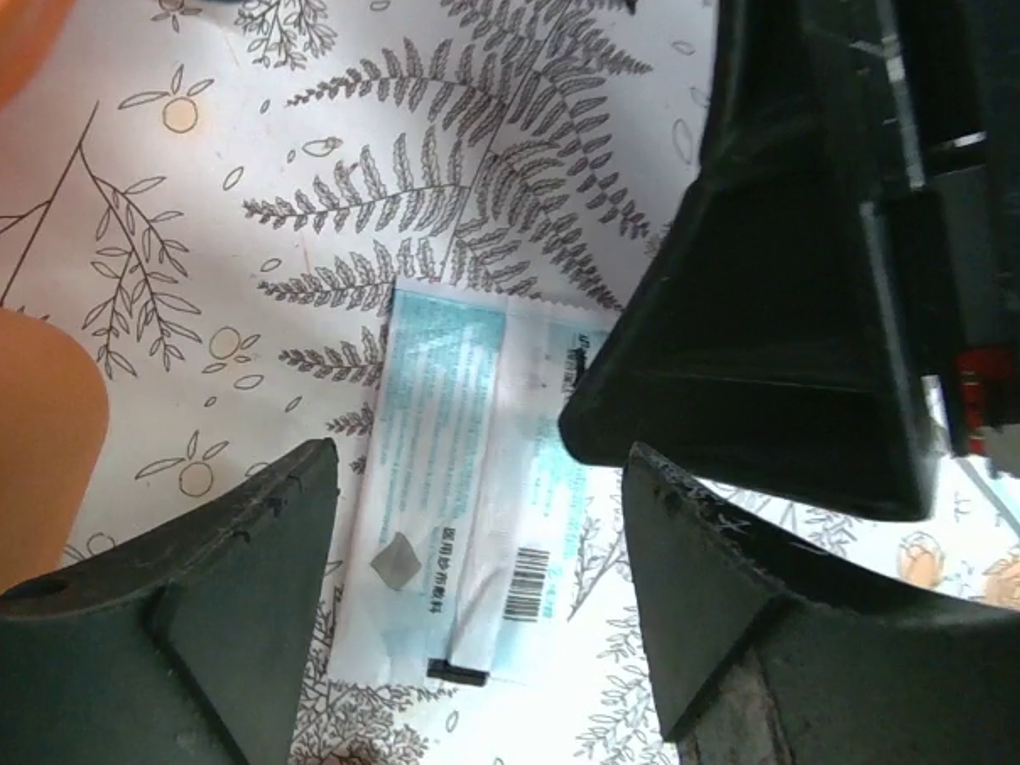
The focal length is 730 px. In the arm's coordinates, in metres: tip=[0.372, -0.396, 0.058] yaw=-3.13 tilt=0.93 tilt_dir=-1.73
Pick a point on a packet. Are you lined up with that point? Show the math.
Packet: at (478, 487)
Where the gripper would land if lowered vertically: (441, 445)
Offset right in the picture ≈ 0.010 m
Offset up in the picture ≈ -0.011 m
Picture right, in the arm's axes = (cos(yaw), sin(yaw)) = (cos(-3.13), sin(-3.13)) = (-1.000, -0.012)
Picture up, in the arm's axes = (-sin(yaw), cos(yaw)) = (0.012, -1.000)
Move = offset right * picture right + offset up * picture up = 0.010 * (-1.000, -0.012) + (-0.011) * (0.012, -1.000) = (-0.010, 0.011) m
Target = tip + move = (0.372, -0.396) + (-0.010, 0.011) = (0.362, -0.385) m
Distance to move = sqrt((-0.010)^2 + 0.011^2) = 0.015 m
Lined up (within 0.02 m)? 0.015 < 0.02, so yes
